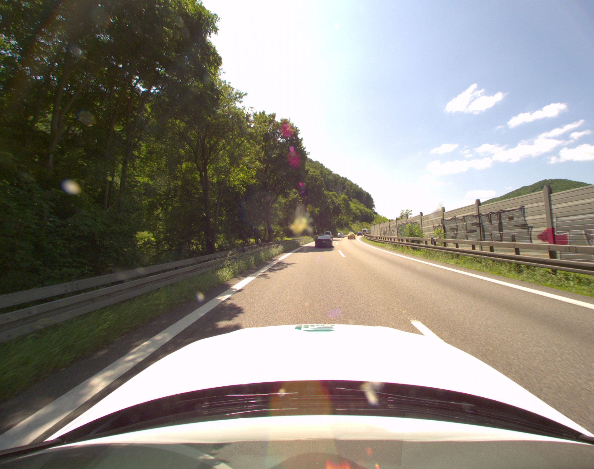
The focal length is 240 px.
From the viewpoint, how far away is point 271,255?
625 inches

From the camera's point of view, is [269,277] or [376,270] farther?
[376,270]

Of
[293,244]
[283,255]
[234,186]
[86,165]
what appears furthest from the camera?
[293,244]

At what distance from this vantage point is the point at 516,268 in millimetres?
8195

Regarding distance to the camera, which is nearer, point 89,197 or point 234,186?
point 89,197

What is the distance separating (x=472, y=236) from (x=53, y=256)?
18.1 metres

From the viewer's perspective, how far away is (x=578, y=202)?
7778mm

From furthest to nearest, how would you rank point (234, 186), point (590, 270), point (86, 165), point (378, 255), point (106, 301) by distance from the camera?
point (234, 186)
point (378, 255)
point (86, 165)
point (590, 270)
point (106, 301)

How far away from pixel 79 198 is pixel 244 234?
73.2ft

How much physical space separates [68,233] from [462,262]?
1494cm

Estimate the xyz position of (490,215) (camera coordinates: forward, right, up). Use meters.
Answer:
(12.04, 10.02, 0.97)

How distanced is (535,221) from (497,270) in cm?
303

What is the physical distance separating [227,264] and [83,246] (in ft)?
15.0

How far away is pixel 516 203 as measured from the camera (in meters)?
10.3

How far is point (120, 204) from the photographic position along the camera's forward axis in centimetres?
1040

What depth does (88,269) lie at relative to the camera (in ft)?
31.8

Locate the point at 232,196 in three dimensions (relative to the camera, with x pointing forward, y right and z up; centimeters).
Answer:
(2599, -662, 390)

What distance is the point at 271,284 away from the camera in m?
7.41

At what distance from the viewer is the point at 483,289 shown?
20.6ft

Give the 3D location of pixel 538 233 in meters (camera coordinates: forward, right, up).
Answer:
(9.35, 9.86, 0.04)

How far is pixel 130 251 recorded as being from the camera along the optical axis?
9.19 meters

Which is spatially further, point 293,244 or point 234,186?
point 293,244

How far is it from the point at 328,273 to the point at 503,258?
6655mm
